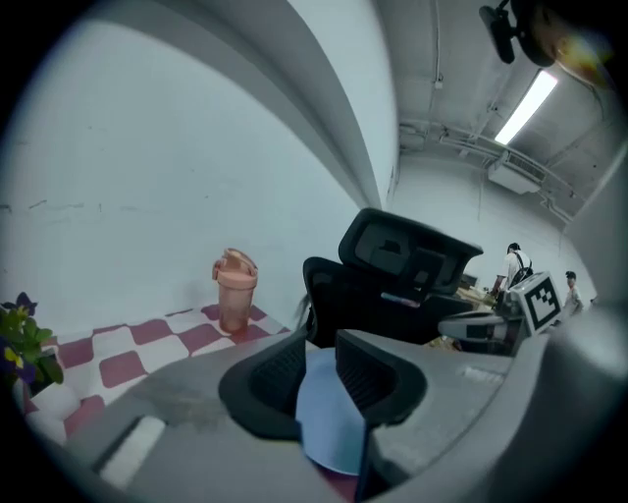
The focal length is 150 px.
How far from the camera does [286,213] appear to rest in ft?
1.755

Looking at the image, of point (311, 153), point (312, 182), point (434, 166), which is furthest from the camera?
point (434, 166)

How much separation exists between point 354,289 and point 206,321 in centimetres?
37.3

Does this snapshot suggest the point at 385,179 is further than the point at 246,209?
Yes

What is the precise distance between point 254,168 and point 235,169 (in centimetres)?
5.9

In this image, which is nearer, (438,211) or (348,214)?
(348,214)

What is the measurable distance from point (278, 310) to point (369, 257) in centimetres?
51.7

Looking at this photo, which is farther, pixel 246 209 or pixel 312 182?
pixel 312 182

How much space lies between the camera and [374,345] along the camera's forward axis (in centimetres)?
7.6

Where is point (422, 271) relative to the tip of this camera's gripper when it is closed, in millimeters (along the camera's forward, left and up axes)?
(125, -185, 23)

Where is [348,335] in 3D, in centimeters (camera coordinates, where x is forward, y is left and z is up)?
(9.6, -2.3, -5.7)

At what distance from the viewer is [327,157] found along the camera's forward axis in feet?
2.149

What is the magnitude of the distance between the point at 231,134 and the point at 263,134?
106 millimetres

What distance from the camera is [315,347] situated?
0.332 metres

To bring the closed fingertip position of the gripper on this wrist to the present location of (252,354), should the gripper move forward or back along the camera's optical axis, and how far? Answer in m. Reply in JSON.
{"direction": "back", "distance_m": 0.042}

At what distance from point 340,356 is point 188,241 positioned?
0.367m

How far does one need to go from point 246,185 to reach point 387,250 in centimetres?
39.1

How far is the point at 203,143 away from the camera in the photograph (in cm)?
22.8

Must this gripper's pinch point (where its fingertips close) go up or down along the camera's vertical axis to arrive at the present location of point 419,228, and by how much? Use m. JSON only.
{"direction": "up", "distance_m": 0.098}

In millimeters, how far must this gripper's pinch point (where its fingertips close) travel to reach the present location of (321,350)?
228

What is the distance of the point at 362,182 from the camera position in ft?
3.588

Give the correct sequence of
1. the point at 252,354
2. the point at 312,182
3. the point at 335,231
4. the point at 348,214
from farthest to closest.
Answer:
the point at 348,214 > the point at 335,231 > the point at 312,182 > the point at 252,354

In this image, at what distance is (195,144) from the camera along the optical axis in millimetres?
215

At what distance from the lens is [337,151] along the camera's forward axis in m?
0.712

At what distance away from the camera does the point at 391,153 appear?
1.387 metres

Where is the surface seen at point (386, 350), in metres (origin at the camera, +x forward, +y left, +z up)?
(0.067, -0.038, -0.052)

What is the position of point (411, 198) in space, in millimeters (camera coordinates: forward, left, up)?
(2432, -1811, 1067)
